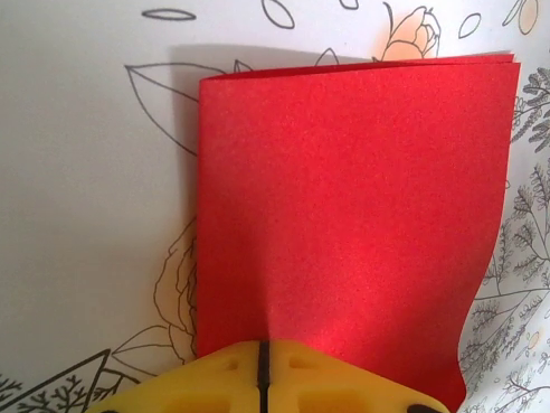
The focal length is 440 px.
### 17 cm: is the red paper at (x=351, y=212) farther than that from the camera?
No

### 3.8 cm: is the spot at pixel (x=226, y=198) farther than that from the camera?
Yes

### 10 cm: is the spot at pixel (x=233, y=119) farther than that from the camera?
No

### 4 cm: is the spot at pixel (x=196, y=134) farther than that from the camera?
Yes

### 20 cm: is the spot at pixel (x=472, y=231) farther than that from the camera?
No

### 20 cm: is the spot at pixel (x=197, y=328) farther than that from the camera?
No

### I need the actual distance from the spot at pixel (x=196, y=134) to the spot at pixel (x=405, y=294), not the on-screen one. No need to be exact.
8 cm

